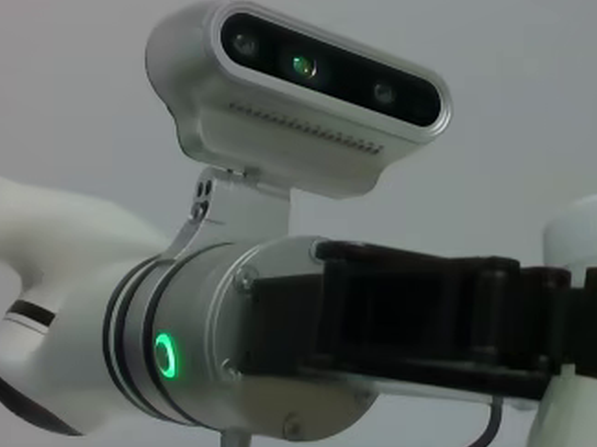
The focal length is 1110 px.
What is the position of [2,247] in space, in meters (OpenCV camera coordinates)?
(-0.118, 0.010, 0.467)

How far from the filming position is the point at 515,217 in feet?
2.63

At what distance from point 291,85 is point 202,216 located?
5.3cm

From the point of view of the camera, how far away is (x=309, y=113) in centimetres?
33.6

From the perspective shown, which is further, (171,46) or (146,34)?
(146,34)

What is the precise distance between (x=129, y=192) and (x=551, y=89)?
1.003 feet

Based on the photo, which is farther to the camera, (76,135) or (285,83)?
(76,135)

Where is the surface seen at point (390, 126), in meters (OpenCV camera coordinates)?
(0.028, -0.030, 0.345)

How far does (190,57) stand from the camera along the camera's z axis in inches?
12.84

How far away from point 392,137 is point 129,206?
0.45 m

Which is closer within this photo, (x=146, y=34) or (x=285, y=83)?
(x=285, y=83)

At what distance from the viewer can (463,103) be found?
787mm

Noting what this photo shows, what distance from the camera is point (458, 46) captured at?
2.560 ft

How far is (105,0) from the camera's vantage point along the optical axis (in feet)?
2.46

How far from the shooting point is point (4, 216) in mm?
464

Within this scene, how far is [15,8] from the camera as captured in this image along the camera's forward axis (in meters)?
0.74

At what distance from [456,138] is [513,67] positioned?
65mm

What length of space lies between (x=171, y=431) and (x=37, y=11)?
29.7 centimetres

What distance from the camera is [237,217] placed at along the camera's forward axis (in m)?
0.36

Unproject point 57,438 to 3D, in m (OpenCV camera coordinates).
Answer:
(-0.164, 0.149, 0.788)

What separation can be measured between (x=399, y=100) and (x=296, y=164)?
4.0 centimetres
